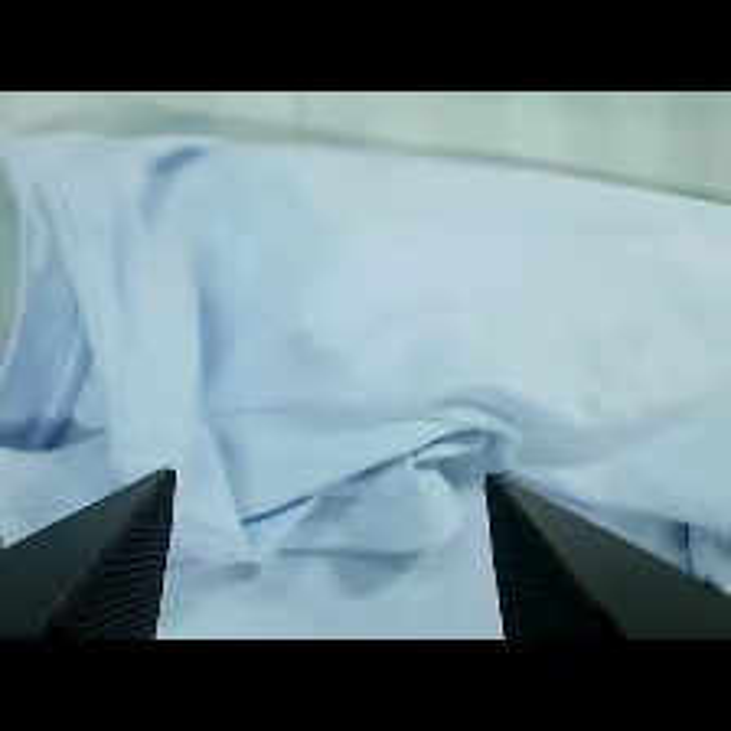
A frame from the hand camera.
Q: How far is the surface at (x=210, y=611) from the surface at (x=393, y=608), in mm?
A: About 92 mm.
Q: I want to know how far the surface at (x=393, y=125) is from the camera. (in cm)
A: Approximately 38.2 cm.
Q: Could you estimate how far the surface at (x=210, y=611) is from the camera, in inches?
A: It's about 13.5 in away.
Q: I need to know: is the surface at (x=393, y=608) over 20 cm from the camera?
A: Yes.
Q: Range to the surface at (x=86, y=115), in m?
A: It's 0.317 m away.
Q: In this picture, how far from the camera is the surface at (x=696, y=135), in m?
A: I'd estimate 0.480 m.
